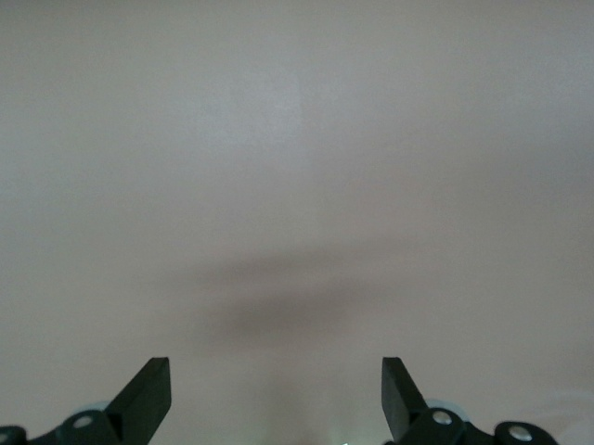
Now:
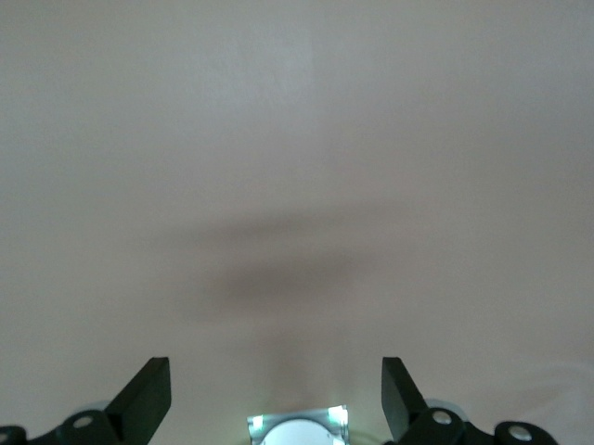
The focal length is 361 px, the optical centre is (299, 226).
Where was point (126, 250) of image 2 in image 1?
[125, 287]
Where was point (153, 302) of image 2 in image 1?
[151, 338]
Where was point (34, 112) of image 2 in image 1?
[41, 158]
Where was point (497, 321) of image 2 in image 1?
[495, 348]
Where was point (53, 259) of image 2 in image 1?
[54, 297]
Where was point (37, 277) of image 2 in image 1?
[38, 316]
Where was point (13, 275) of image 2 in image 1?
[14, 315]
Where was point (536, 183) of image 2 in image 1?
[522, 209]
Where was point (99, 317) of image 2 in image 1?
[98, 355]
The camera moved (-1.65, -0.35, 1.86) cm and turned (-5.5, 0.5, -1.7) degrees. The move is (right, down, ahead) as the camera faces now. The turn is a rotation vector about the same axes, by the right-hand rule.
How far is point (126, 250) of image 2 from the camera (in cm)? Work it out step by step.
Same point in image 1: (125, 287)
Lens distortion: small
With the camera's turn undone = (125, 287) rotated by (5.5, -0.5, 1.7) degrees = (122, 247)
Disparity in x = 122 - 126 = -4 px, too small to triangulate
Depth ≈ 59.5 cm
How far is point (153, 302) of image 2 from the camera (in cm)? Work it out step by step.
Same point in image 1: (151, 338)
Lens distortion: small
With the camera's turn undone = (151, 338) rotated by (5.5, -0.5, 1.7) degrees = (148, 297)
Disparity in x = 148 - 153 = -5 px, too small to triangulate
Depth ≈ 62.1 cm
